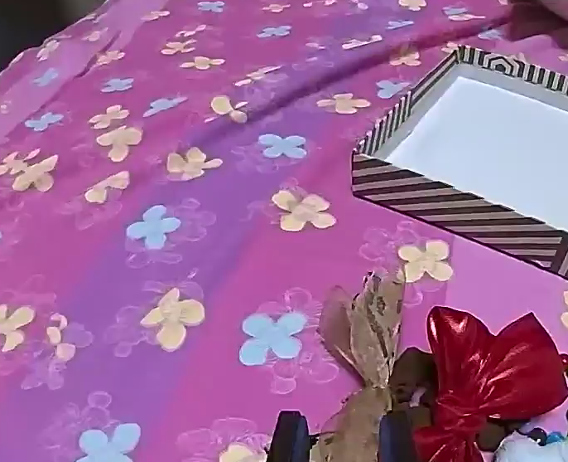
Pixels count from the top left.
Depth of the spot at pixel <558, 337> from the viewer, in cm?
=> Approx. 26 cm
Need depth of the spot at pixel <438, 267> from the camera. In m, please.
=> Approx. 0.31 m
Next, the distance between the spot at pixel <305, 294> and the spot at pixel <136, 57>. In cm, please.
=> Approx. 43 cm
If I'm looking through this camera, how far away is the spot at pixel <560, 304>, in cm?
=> Approx. 28 cm
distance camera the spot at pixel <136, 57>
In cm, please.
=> Approx. 59 cm
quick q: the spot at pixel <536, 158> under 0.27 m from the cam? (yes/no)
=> No
